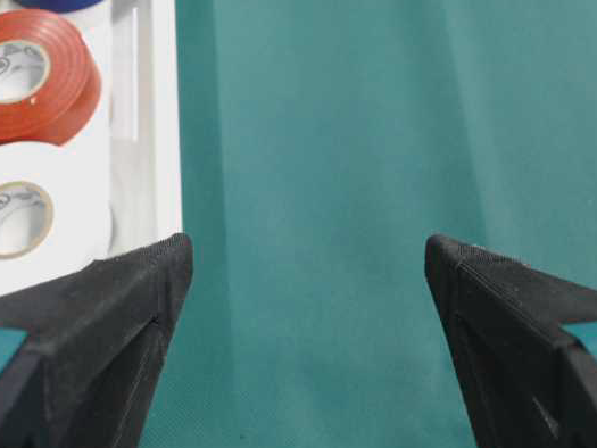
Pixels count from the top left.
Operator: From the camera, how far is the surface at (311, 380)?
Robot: 11.5 inches
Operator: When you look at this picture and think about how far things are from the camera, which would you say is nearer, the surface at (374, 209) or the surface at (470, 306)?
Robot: the surface at (470, 306)
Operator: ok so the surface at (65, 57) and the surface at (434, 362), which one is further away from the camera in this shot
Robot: the surface at (65, 57)
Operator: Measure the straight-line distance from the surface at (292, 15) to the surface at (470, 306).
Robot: 10.7 inches
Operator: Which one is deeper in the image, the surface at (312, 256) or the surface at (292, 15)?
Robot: the surface at (292, 15)
